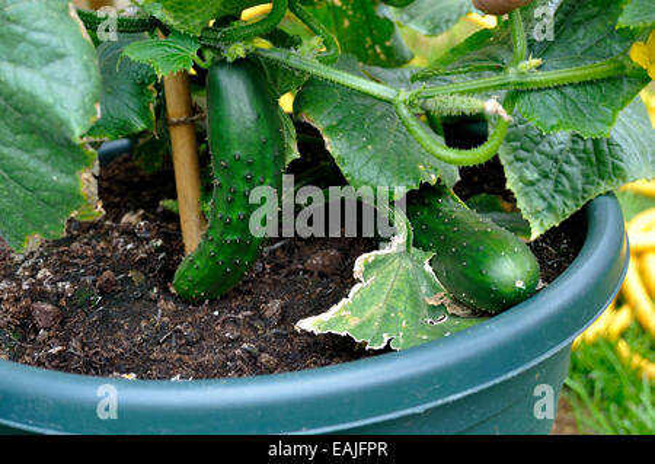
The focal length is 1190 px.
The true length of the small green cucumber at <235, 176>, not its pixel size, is 13.0 cm.
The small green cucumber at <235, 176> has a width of 3.6 cm.
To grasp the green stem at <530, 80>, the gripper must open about 0.8 cm.
